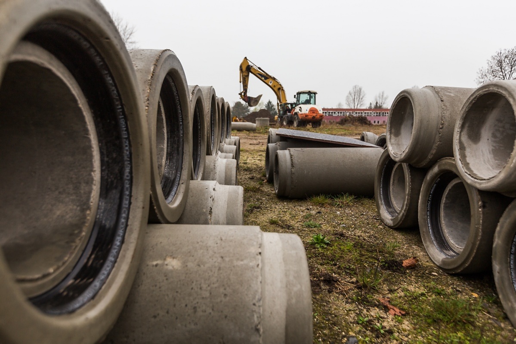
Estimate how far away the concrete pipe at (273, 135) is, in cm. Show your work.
Opposite edges: (273, 128), (273, 143)
Real size ~ 34.6 cm
Apparent size = 143 - 128 = 15 px
Focal length ~ 310 px
Depth = focal length * real size / apparent size = 310 * 34.6 / 15 = 715.1 cm
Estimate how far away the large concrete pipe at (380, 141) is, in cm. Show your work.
Opposite edges: (383, 133), (383, 149)
Real size ~ 30.7 cm
Apparent size = 149 - 133 = 16 px
Depth = focal length * real size / apparent size = 310 * 30.7 / 16 = 594.8 cm
